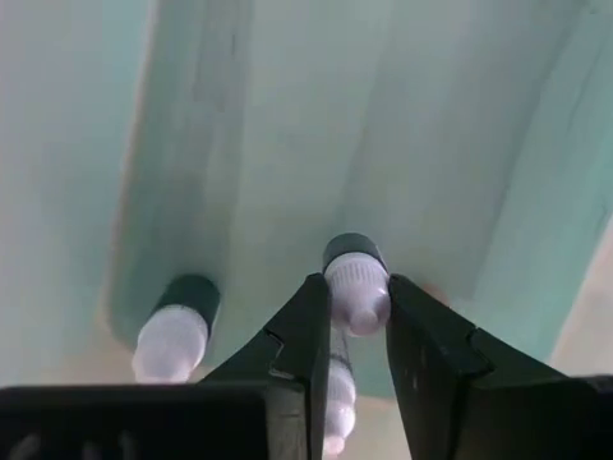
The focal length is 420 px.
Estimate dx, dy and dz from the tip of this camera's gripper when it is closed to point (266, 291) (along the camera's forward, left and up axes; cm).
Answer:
(3.5, 3.0, -0.3)

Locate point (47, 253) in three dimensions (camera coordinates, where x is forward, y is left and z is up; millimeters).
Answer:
(137, 83, -8)

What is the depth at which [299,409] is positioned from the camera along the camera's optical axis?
0.154 feet

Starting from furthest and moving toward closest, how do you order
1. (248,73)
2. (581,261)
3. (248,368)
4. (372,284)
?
(581,261), (248,73), (372,284), (248,368)

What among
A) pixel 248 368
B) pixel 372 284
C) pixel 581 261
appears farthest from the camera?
pixel 581 261

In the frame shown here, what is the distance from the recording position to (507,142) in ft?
0.44

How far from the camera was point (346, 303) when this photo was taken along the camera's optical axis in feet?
0.32

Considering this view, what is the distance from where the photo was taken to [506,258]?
0.477 feet

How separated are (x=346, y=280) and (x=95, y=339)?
0.10 meters

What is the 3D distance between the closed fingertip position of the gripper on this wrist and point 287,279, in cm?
4.1

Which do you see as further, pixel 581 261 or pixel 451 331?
pixel 581 261

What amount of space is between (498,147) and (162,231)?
114 mm

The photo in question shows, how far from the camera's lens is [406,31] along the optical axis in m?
0.12

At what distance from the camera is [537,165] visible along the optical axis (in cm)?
13.7

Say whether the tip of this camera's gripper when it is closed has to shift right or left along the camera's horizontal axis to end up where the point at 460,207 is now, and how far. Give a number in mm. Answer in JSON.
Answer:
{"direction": "right", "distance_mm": 37}

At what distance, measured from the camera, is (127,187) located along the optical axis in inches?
5.22

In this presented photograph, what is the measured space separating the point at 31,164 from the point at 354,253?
0.10 m

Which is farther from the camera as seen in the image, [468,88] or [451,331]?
[468,88]

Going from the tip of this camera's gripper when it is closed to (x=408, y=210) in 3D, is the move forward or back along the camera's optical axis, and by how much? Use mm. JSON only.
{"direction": "forward", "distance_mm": 30}

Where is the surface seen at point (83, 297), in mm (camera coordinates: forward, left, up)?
(141, 74, -22)

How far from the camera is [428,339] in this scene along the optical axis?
7.5cm

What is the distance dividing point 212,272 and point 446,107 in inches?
3.68

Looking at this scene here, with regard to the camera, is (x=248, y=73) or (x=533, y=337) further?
(x=533, y=337)

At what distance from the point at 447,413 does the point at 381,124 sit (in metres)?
0.09

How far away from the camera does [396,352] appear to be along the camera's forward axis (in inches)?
3.79

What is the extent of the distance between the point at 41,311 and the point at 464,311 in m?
0.15

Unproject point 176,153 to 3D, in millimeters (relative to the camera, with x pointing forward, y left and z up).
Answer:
(131, 40, 23)
